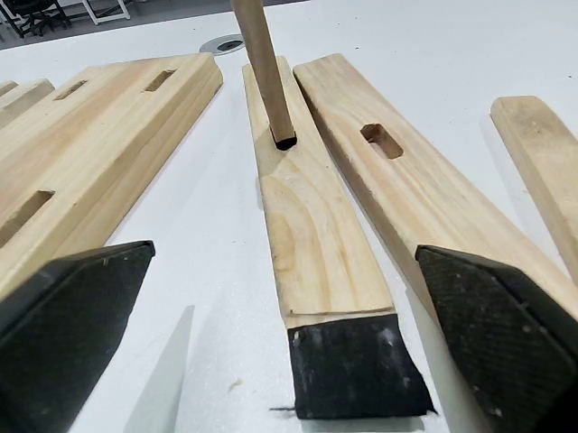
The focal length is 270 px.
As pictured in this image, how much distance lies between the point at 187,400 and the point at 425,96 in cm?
21.3

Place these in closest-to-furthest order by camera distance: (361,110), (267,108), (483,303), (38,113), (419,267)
(483,303) < (419,267) < (267,108) < (361,110) < (38,113)

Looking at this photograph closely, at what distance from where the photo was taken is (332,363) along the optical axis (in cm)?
7.7

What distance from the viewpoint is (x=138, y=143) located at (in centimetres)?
16.2

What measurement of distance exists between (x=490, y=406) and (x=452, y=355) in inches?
0.77

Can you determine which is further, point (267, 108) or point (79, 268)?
point (267, 108)

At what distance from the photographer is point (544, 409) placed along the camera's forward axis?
4.9cm

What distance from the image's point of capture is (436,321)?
0.311 ft

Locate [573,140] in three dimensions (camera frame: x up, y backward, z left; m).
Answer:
(0.044, -0.127, -0.135)

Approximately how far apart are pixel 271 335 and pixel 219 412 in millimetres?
29

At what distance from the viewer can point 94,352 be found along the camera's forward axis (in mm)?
69

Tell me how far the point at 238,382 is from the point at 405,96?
196mm

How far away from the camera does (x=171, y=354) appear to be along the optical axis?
103mm

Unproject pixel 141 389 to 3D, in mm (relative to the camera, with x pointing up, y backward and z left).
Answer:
(-55, -96, 51)

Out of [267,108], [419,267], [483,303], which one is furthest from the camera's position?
[267,108]

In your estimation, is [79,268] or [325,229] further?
[325,229]

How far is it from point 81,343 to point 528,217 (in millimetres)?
162

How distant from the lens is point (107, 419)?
0.297 feet

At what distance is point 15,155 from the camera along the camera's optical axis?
16.8 centimetres

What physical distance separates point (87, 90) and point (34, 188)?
12.2cm

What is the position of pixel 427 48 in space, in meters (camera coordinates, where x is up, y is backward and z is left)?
(0.152, -0.225, -0.115)

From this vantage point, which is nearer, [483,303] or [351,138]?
[483,303]

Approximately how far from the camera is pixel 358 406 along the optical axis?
7.1cm
